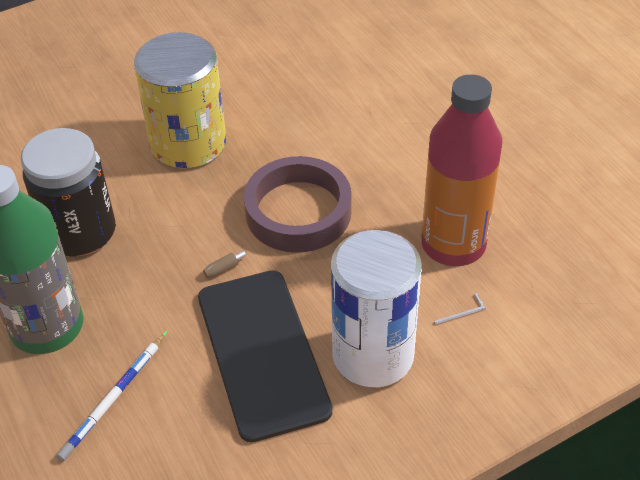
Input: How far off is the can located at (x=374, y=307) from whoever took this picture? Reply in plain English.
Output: The range from the camera to the can located at (x=374, y=307) is 75.4 cm.
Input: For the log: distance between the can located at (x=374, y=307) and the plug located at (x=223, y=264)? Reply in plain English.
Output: Straight-line distance, the can located at (x=374, y=307) to the plug located at (x=223, y=264): 20.0 cm.
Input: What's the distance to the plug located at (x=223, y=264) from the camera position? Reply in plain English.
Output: Measured from the camera, the plug located at (x=223, y=264) is 91.0 cm away.
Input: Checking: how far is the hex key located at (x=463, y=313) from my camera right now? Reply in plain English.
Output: Seen from the camera, the hex key located at (x=463, y=313) lies at a depth of 88.1 cm.
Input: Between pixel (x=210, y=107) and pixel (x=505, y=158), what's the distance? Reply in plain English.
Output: From pixel (x=210, y=107) to pixel (x=505, y=158) it is 28.3 cm.
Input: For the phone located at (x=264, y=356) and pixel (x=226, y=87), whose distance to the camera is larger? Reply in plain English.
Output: Between pixel (x=226, y=87) and the phone located at (x=264, y=356), the one that lies farther from the camera is pixel (x=226, y=87).
